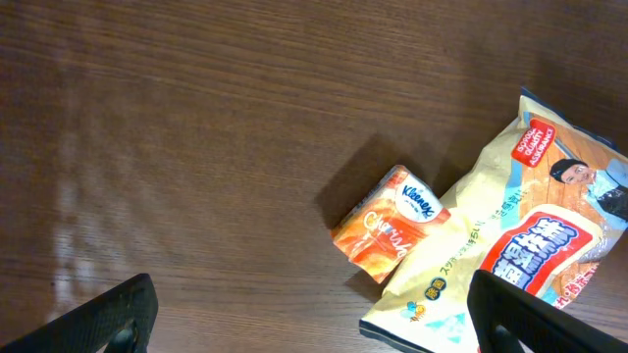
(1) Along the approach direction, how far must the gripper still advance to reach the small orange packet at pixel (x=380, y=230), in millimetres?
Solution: 117
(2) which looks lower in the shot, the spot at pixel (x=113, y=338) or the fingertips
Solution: the spot at pixel (x=113, y=338)
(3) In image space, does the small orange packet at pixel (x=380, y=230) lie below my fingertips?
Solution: no
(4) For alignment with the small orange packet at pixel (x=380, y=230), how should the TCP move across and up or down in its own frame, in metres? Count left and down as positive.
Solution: -0.047, 0.062
